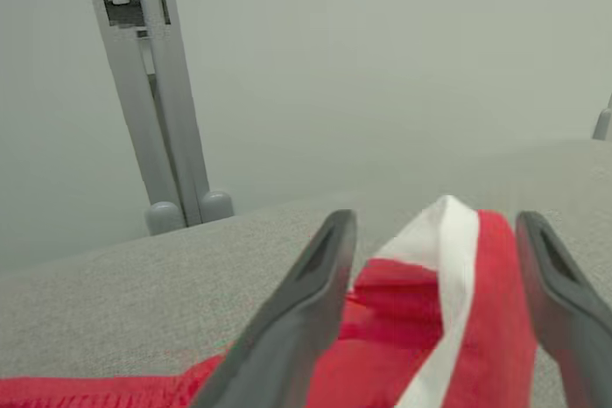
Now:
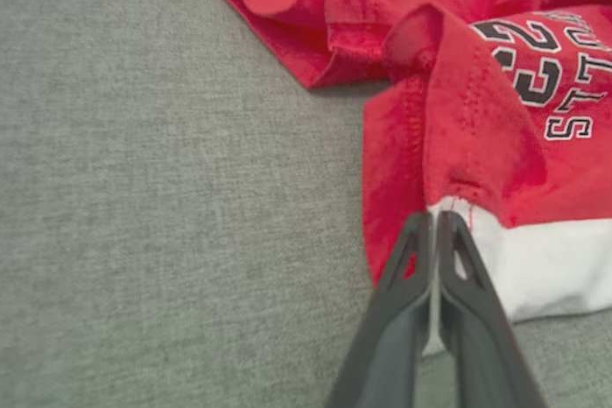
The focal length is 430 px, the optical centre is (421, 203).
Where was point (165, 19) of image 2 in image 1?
out of view
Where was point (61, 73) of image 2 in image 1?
out of view
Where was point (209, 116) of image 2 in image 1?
out of view
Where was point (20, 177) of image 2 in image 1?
out of view
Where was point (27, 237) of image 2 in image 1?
out of view
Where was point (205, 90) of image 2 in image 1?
out of view
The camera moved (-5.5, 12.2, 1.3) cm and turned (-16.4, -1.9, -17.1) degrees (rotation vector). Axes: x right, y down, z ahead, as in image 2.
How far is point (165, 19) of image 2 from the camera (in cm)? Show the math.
In image 1: out of view, so can't triangulate
Depth by eye ≈ 14.8 cm
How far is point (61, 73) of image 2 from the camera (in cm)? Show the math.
In image 1: out of view, so can't triangulate
Depth by eye ≈ 12.2 cm
